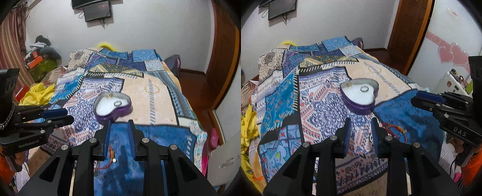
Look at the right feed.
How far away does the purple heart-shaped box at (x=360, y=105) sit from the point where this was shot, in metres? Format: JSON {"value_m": 0.190}
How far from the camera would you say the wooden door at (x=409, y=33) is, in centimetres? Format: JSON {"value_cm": 130.1}
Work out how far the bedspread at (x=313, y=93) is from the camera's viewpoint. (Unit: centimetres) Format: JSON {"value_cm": 22.4}
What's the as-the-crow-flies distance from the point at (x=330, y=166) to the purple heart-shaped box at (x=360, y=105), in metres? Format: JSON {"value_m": 0.149}
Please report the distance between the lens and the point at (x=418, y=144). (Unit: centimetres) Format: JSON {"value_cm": 6.2}
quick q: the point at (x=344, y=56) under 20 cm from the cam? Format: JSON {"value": false}
